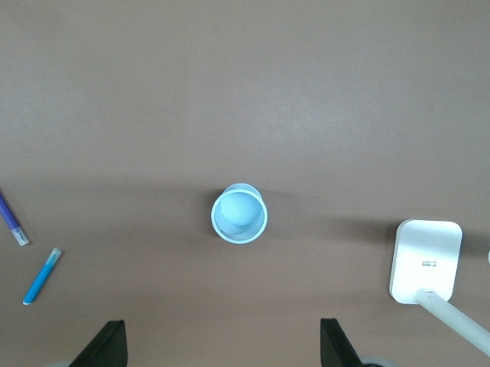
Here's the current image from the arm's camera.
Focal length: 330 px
The forward distance from the fingertips along the tool axis to the blue cup at pixel [238, 211] is 445 mm.
The horizontal offset in the image from the tool tip to the blue cup at pixel [238, 211] is 3 mm right.
